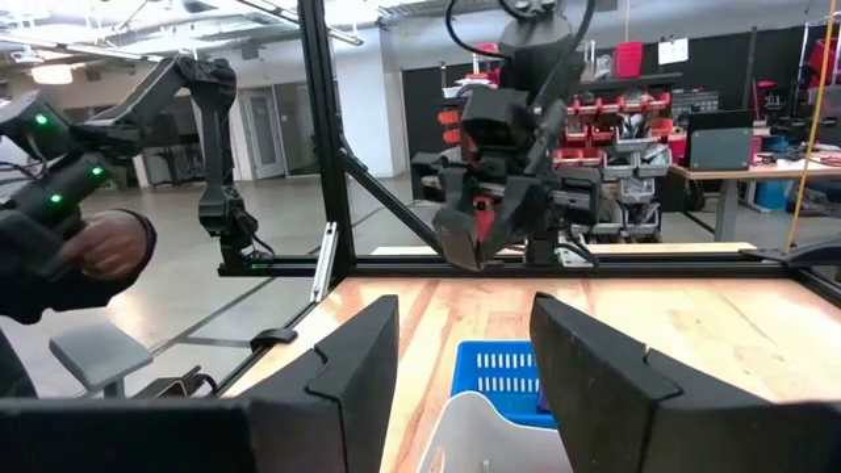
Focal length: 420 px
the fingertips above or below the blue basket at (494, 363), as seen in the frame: above
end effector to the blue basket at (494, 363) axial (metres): 0.249
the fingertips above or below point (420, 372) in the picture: above
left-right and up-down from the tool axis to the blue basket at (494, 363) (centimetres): right: 6.0, down: 20.3
